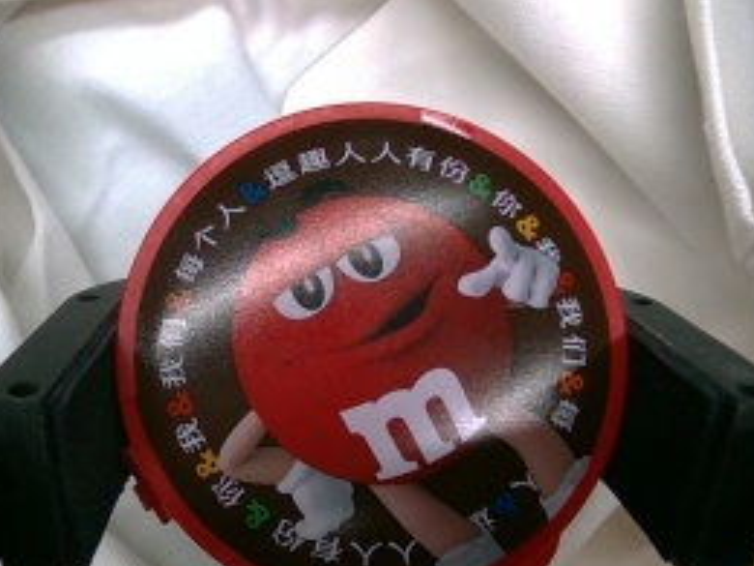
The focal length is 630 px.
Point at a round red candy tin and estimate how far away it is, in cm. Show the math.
Position in the image: (369, 343)
Endpoints: (117, 358), (624, 358)
Apparent size = 624 - 117 = 507 px
True size: about 5.7 cm
Depth = focal length * true size / apparent size = 630 * 5.7 / 507 = 7.1 cm
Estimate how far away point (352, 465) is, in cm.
6.8
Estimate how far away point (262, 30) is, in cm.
18.3
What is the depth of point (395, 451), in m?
0.07
